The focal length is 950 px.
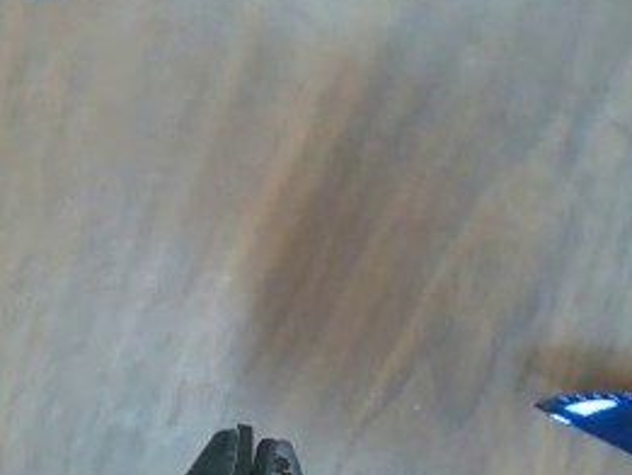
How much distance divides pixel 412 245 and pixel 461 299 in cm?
1.5

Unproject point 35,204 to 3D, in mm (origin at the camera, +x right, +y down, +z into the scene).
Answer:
(-59, -7, 197)

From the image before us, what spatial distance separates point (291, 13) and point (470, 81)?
0.124 ft

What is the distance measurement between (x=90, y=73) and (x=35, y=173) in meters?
0.024

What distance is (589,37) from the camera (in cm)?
18.7

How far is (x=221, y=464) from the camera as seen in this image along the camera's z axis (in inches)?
4.95

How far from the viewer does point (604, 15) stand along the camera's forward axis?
0.186 meters

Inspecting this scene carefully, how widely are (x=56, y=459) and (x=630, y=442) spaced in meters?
0.122

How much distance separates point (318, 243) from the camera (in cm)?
19.6

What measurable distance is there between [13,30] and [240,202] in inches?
2.25

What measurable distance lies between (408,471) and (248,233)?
0.204ft

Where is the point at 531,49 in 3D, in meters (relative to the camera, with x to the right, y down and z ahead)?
(0.042, -0.036, 0.188)

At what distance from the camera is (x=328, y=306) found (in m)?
0.198

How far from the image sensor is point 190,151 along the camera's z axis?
0.637 ft

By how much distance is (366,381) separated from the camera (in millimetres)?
201

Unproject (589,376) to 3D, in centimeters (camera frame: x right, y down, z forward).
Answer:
(5.8, 3.0, 19.8)

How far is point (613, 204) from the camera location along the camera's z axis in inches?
7.57

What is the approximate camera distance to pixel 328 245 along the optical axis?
19.6 centimetres
